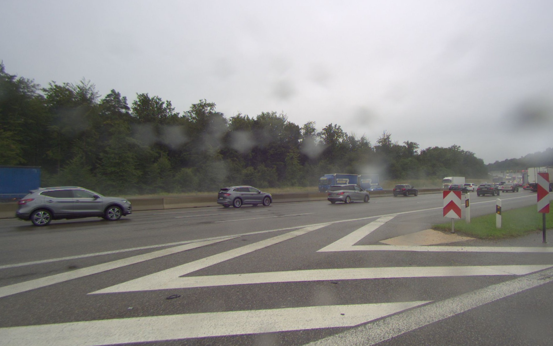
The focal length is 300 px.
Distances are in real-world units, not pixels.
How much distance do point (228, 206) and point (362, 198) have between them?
12.2 m

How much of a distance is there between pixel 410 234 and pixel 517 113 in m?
4.32

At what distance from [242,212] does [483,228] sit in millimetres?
10714

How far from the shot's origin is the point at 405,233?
312 inches

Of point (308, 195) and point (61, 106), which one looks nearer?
point (308, 195)

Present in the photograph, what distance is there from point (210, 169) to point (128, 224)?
214 feet

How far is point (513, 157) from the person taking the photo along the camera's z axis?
8.06m

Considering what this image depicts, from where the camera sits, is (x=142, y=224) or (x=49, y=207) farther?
(x=49, y=207)

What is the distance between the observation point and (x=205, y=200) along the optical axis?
985 inches

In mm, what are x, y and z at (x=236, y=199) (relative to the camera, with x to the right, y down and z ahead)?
(-2991, 1939, 22877)

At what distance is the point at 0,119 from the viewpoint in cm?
6585

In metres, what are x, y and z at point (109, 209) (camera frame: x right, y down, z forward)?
(-7.76, 1.63, 14.25)

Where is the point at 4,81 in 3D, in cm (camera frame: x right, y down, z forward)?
(-5548, -1791, 6330)

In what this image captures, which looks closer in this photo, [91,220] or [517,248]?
[517,248]

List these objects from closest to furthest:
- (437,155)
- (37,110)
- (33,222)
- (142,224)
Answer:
(437,155)
(142,224)
(33,222)
(37,110)

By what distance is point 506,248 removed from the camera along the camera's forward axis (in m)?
6.59

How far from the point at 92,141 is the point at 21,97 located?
622 inches

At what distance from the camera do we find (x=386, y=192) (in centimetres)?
4192

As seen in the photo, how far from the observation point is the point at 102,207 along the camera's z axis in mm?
14132

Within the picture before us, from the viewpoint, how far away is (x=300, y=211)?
51.0ft

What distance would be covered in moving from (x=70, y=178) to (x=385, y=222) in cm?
6346

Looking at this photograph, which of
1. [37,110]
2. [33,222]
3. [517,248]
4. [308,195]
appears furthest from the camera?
[37,110]

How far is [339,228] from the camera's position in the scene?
8980 mm
